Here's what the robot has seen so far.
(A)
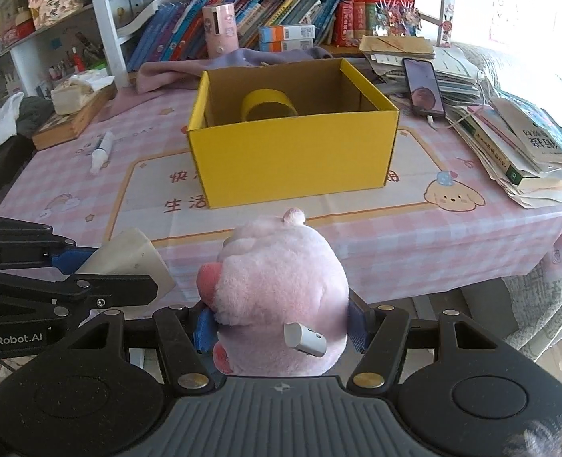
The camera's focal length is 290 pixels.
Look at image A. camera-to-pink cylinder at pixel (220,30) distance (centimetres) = 63.0
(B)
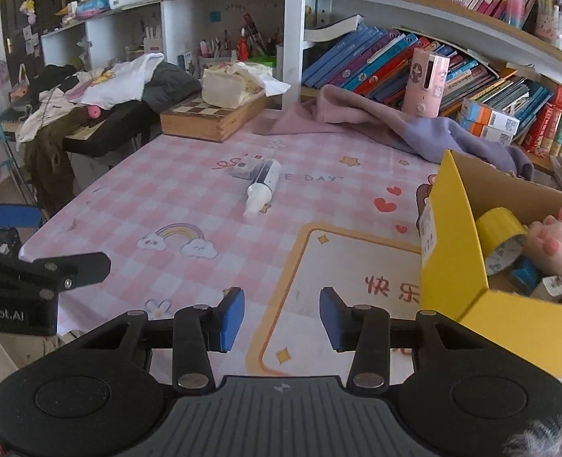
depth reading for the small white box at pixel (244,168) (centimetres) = 46.4
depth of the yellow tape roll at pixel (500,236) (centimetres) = 26.7
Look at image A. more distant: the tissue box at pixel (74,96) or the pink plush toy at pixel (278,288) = tissue box
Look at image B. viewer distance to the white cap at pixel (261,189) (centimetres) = 38.3
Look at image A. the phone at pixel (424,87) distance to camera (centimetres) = 53.1
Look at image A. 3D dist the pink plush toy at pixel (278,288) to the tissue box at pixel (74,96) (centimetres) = 73.7
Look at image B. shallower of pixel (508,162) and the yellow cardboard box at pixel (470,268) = yellow cardboard box at pixel (470,268)
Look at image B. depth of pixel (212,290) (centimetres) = 29.9
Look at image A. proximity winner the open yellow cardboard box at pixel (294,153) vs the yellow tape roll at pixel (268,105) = open yellow cardboard box
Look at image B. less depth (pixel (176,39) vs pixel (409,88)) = pixel (409,88)
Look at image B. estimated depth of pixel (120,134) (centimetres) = 60.5
